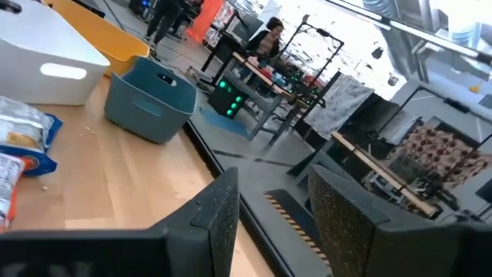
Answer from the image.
Depth-wise, along the approach, the teal bin at (150, 100) lies in front of the fingers by 28.5 cm.
The teal bin at (150, 100) lies to the gripper's left.
The separation between the fingertips and the white bin at (46, 73) measures 36.0 cm.
